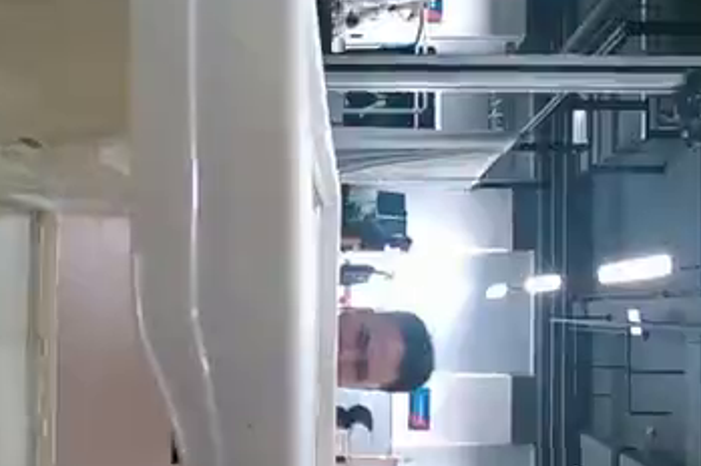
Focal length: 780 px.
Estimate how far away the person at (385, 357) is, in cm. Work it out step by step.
Physical span ≈ 16.2 cm
Edges: (385, 312), (385, 390)
Span in the image = 390 − 312 = 78 px
Distance from the camera = focal length × physical span / span in the image = 780 × 16.2 / 78 = 162.0 cm
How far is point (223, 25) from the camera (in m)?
0.114
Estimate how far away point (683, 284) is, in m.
5.012
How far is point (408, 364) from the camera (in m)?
1.591
